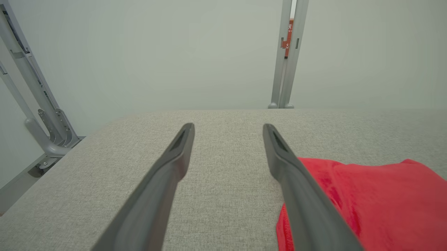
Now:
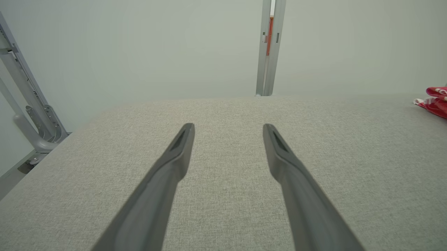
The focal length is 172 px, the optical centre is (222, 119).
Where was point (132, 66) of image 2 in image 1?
[143, 72]
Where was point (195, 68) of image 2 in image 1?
[207, 74]
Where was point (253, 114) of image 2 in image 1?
hidden
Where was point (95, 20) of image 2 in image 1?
[106, 25]
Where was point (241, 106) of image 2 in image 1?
[257, 123]
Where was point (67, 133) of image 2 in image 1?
[78, 137]
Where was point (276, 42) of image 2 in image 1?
[296, 48]
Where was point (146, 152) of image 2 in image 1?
hidden
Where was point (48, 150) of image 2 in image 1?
[58, 155]
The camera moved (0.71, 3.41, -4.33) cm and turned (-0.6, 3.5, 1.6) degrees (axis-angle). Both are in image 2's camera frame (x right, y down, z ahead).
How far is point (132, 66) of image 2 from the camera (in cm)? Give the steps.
In image 1: (143, 72)
Lens distortion: small
Without the rotation = (143, 72) rotated by (0.6, -3.5, -1.6) degrees = (128, 71)
Parallax in y = 71 − 66 = 5 px, too small to triangulate
Depth ≈ 71.0 cm
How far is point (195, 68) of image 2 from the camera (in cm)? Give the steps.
In image 1: (207, 74)
Lens distortion: small
Without the rotation = (207, 74) rotated by (0.6, -3.5, -1.6) degrees = (195, 72)
Parallax in y = 72 − 68 = 4 px, too small to triangulate
Depth ≈ 72.7 cm
